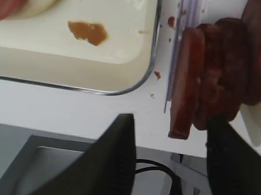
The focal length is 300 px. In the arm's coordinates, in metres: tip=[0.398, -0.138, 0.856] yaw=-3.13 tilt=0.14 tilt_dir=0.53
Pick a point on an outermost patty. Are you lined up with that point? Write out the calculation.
Outermost patty: at (185, 80)
Going straight down, the gripper lands at: (177, 104)
Error right in the image ≈ 0.003 m
Error up in the image ≈ 0.011 m
Image right, in the arm's axes = (cos(yaw), sin(yaw)) = (cos(-3.13), sin(-3.13)) = (-1.000, -0.012)
Image up, in the arm's axes = (-sin(yaw), cos(yaw)) = (0.012, -1.000)
Move = error right · image right + error up · image up = 0.003 · (-1.000, -0.012) + 0.011 · (0.012, -1.000) = (-0.003, -0.011) m
New position = tip + move = (0.398, -0.138) + (-0.003, -0.011) = (0.395, -0.149) m
Distance to move = √((-0.003)² + (-0.011)²) = 0.011 m
Lined up (within 0.02 m)? 0.011 < 0.02, so yes
